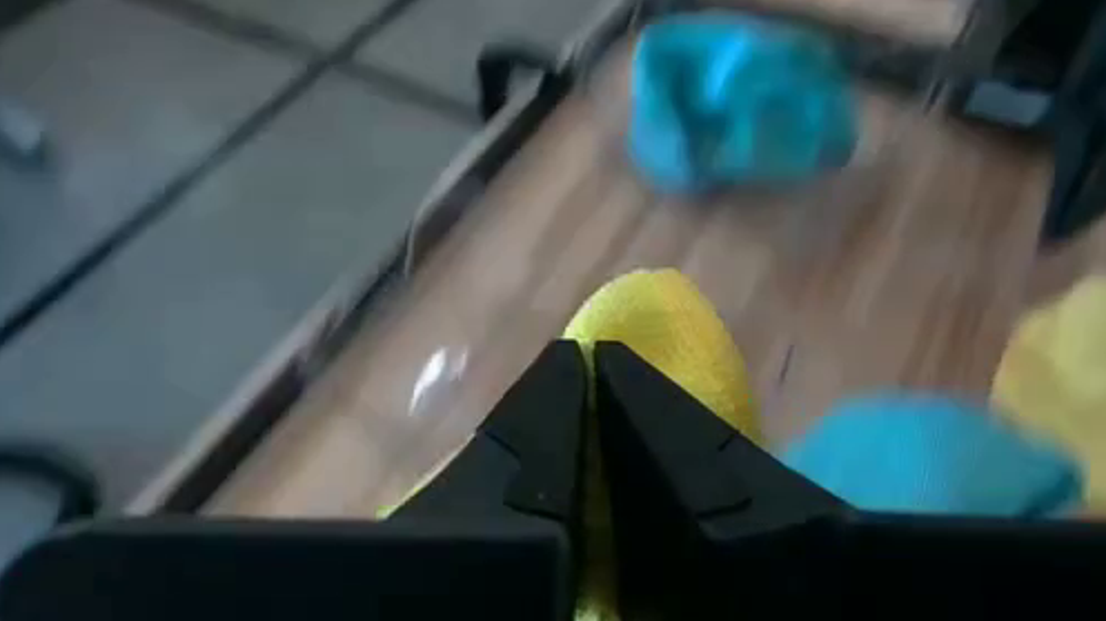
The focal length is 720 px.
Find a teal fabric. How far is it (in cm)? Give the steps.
Location: (746, 112)
Endpoints: (635, 102), (853, 102)
Span in the image = 853 - 635 = 218 px
Real span ≈ 17.4 cm
Depth = focal length × real span / span in the image = 720 × 17.4 / 218 = 57.5 cm
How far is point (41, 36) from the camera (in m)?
2.588
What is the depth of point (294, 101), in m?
2.210
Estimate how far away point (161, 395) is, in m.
1.557
